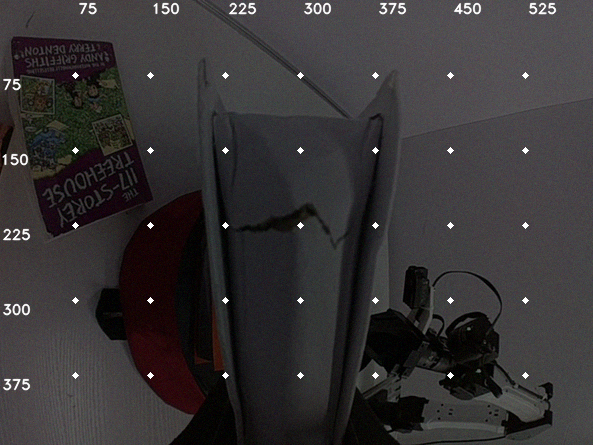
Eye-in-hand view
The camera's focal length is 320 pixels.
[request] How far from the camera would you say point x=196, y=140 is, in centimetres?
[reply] ~41.0 cm.
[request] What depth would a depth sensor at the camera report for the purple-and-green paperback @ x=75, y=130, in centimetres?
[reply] ~25.2 cm.
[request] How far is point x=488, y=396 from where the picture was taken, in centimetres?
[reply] ~40.1 cm.
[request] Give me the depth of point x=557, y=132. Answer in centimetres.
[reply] ~66.2 cm.
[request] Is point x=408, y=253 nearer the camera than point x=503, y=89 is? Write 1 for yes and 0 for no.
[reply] 0
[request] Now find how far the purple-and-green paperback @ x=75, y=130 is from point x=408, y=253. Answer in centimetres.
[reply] ~88.3 cm.
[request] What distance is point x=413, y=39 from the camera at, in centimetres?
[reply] ~55.8 cm.
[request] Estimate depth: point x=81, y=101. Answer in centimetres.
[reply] ~25.8 cm.
